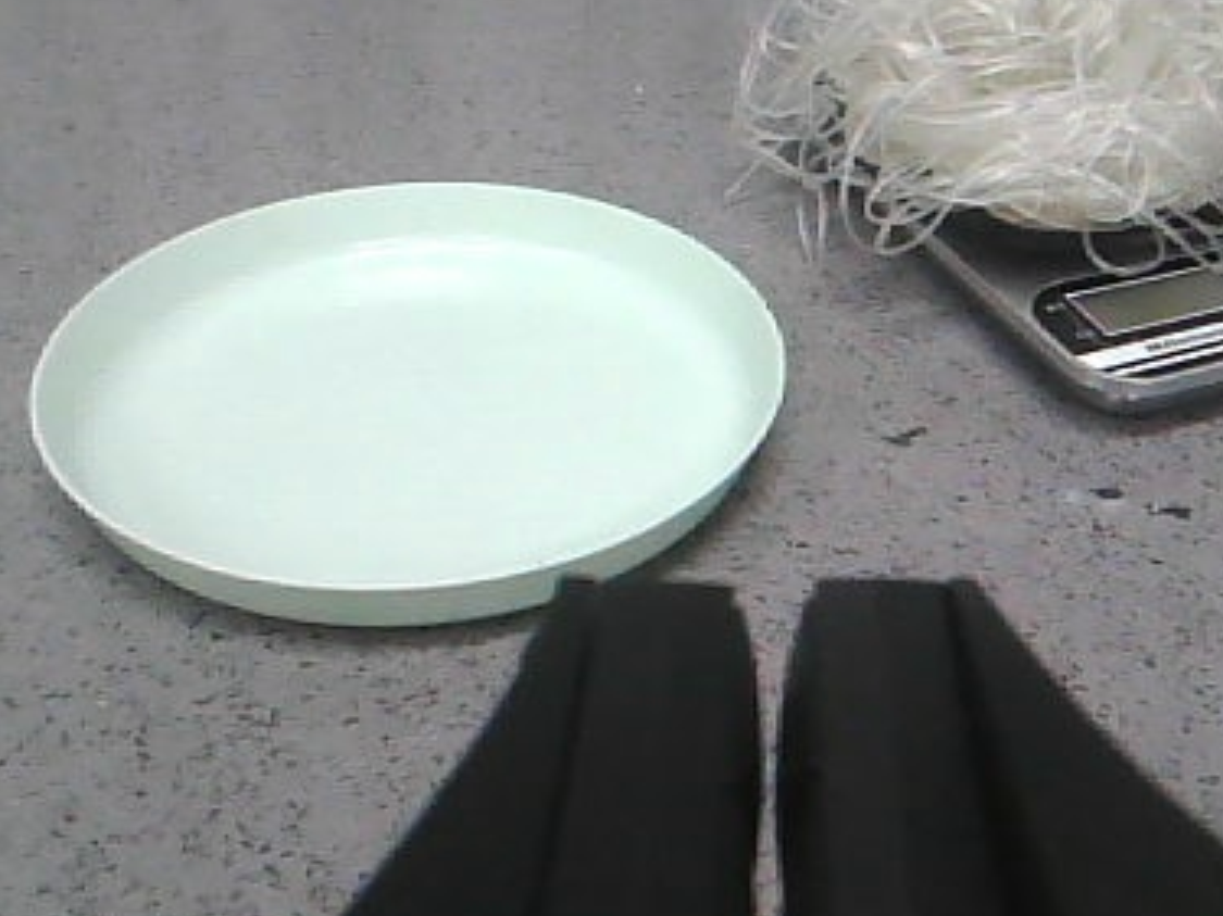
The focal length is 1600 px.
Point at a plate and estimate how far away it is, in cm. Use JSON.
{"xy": [402, 392], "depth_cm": 42.1}
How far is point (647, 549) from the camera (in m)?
0.360
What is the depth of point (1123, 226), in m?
0.461
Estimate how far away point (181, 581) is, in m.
0.345
